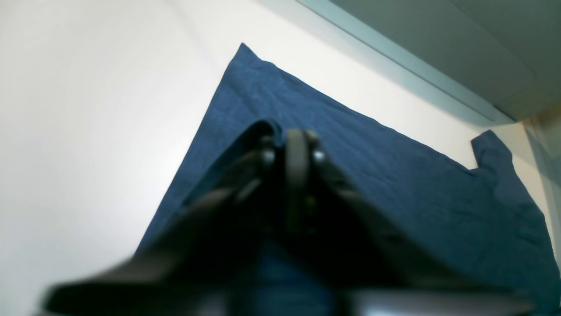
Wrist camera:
What is the true 3D distance from pixel (81, 198) to pixel (373, 63), in inches? 17.8 inches
Could you estimate how far pixel (106, 156) is from the camera, in inches? 7.9 inches
Depth reading at pixel (486, 177), in inches? 16.6 inches
